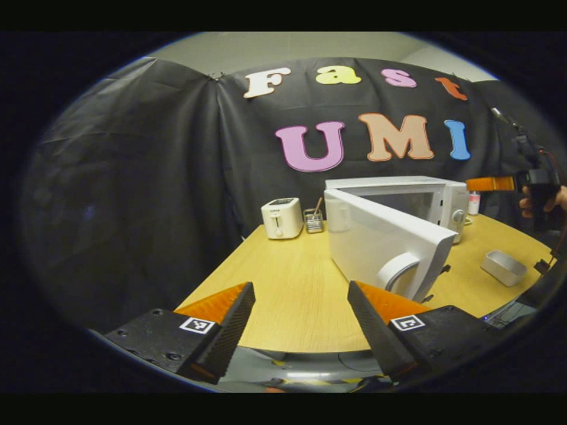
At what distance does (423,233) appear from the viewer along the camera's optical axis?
0.483 ft

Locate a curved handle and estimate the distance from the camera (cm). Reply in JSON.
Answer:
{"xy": [394, 269], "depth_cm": 16.3}

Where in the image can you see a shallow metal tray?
[503,267]

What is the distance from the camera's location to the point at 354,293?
129 millimetres

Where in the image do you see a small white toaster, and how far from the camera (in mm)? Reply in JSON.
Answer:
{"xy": [282, 218], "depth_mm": 666}

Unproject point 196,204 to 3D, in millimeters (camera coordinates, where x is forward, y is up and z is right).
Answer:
(770, 41, -382)

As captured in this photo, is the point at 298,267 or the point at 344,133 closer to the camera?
the point at 298,267

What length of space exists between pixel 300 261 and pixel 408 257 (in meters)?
0.40

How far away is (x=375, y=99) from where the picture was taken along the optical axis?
65.6 centimetres

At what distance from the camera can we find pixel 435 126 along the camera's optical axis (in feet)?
2.00

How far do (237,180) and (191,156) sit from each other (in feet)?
0.89

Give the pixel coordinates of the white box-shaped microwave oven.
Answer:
(411, 198)

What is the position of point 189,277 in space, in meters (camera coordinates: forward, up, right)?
(0.705, -0.316, -0.414)

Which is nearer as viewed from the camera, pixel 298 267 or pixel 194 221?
pixel 298 267

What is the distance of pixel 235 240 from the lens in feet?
3.21

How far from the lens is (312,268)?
0.49 meters

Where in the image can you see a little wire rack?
[312, 220]

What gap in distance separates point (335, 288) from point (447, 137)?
98.2cm

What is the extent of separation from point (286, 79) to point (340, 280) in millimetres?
974

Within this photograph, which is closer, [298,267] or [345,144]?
[298,267]

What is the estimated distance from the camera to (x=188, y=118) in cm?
69.0

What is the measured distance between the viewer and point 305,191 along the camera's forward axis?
34.07 inches

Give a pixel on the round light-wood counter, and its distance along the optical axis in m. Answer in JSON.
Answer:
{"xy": [287, 283], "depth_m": 0.435}
